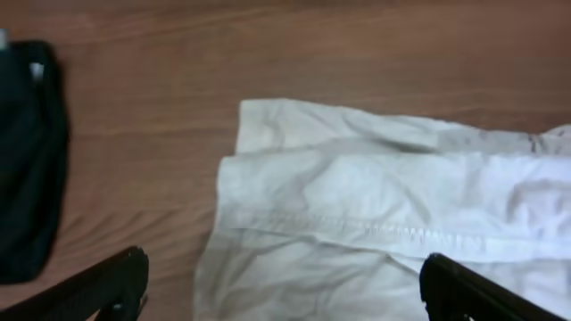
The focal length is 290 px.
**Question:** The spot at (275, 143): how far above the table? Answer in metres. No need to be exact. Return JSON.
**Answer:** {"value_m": 0.00}

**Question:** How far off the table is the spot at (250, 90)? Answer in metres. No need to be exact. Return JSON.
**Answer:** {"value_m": 0.00}

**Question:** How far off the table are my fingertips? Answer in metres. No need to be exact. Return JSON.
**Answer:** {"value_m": 0.21}

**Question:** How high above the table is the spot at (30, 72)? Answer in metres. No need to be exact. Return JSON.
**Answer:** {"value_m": 0.04}

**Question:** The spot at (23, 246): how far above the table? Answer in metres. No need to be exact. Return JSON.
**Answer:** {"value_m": 0.03}

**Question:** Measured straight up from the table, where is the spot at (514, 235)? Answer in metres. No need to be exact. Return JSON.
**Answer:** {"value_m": 0.02}

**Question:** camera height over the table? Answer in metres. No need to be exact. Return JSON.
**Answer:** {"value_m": 0.31}

